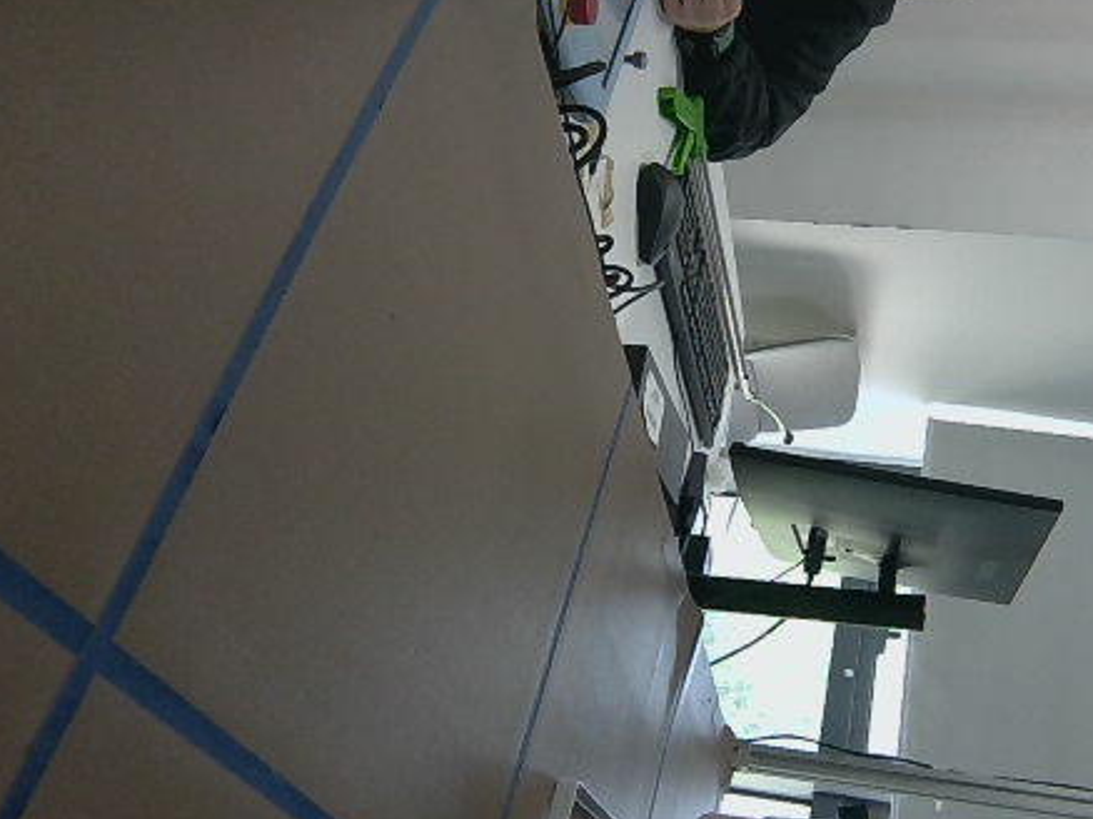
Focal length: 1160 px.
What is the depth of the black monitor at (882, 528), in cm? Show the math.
Physical size ≈ 31.4 cm
Opposite edges: (744, 503), (1034, 557)
Apparent size = √((1034 − 744)² + (557 − 503)²) = 295 px
Depth = focal length × physical size ÷ apparent size = 1160 × 31.4 ÷ 295 = 123.5 cm
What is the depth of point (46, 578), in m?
0.315
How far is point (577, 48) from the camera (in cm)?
90.9
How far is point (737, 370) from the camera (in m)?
1.823
